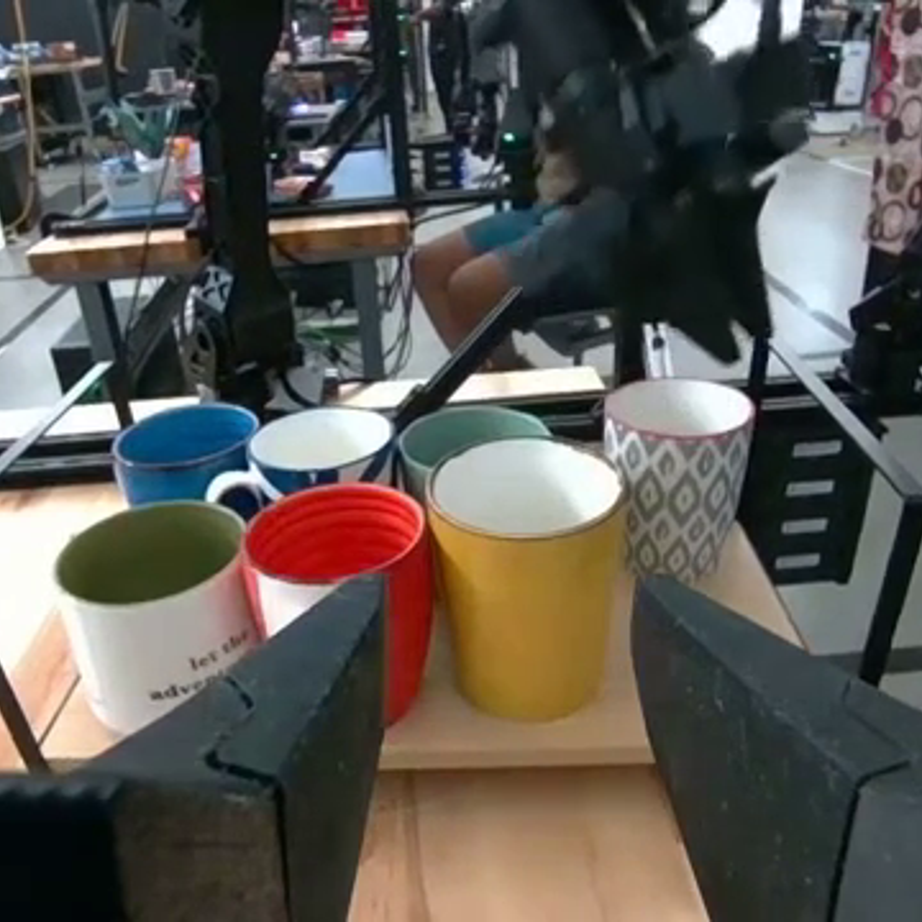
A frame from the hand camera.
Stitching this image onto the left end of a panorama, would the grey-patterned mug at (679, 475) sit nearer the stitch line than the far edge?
yes
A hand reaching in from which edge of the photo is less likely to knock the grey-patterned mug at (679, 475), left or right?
left
